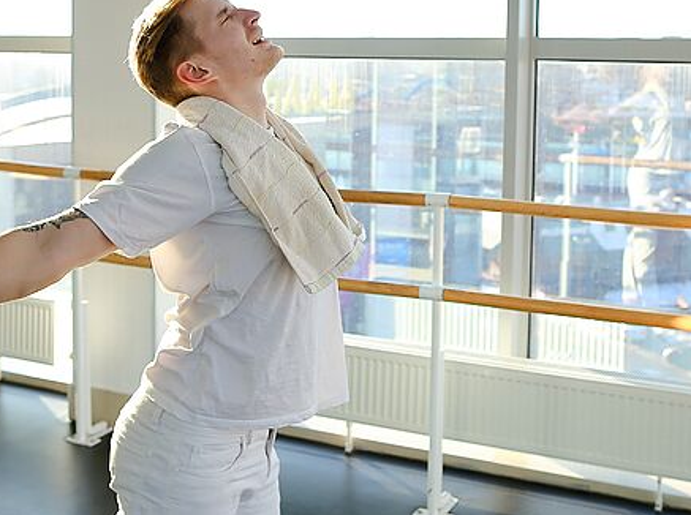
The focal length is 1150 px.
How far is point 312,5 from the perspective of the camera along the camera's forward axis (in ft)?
14.3

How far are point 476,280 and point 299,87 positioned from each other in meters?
1.03

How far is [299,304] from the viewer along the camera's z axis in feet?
5.32

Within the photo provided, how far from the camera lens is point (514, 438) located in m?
3.56

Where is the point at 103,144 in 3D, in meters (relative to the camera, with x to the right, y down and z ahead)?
(-0.91, -0.43, 4.39)

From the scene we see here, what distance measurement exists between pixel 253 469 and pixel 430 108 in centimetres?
266

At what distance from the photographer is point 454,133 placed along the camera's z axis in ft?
13.5

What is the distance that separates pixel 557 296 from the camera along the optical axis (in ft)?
13.0

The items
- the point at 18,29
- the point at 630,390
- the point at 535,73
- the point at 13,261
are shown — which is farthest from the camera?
the point at 18,29

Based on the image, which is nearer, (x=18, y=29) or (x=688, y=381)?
(x=688, y=381)

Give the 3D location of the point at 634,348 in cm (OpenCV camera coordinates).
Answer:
(98, 31, 386)

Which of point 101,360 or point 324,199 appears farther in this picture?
point 101,360

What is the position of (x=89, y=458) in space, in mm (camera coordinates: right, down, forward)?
(-887, 696, 4108)

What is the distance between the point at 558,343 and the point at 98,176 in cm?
176

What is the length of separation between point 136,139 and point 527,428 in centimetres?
181

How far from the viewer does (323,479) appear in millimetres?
3915

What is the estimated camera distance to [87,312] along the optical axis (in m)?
4.47

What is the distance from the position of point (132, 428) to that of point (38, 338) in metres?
3.20

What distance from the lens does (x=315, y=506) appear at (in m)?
3.66

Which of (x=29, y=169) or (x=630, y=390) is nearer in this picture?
(x=630, y=390)

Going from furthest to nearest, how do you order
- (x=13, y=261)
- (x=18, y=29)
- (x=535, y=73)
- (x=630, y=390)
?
(x=18, y=29) > (x=535, y=73) > (x=630, y=390) > (x=13, y=261)

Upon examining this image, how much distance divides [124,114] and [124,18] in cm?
36

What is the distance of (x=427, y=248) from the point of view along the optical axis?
4216 millimetres
